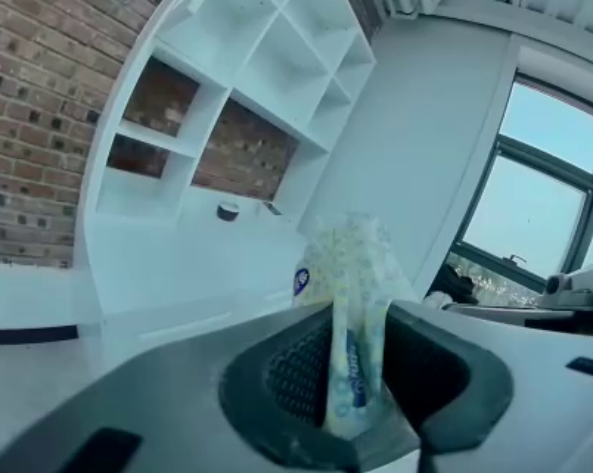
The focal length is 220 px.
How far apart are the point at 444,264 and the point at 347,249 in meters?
1.459

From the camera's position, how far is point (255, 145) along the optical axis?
122.4cm

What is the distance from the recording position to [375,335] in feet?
0.318

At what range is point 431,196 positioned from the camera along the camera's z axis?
1153 mm

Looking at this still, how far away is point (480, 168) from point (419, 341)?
4.720ft

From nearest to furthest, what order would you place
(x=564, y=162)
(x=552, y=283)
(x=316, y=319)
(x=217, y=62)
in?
1. (x=316, y=319)
2. (x=552, y=283)
3. (x=217, y=62)
4. (x=564, y=162)

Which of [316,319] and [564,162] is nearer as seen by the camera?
[316,319]

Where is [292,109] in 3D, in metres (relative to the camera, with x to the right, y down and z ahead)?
(-0.043, -0.610, 0.991)

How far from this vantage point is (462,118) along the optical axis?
1.002 m

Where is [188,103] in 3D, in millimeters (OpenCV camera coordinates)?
(-491, -531, 846)

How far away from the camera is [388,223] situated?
1.299m

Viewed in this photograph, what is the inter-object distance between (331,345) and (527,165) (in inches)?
75.03

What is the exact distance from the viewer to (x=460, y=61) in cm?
95.0

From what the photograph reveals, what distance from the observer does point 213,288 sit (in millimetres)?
610

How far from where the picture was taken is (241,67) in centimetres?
62.1

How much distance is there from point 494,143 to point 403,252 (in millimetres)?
1073

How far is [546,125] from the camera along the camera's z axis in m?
0.840

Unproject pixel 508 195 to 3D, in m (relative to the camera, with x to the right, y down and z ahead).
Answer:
(1.469, -0.238, 1.093)

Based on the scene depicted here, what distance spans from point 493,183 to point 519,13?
4.471 ft

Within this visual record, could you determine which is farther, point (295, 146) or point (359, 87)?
point (295, 146)

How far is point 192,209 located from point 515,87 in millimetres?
2341

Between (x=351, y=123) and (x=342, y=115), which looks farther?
(x=351, y=123)

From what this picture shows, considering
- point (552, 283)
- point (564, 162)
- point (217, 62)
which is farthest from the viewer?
point (564, 162)
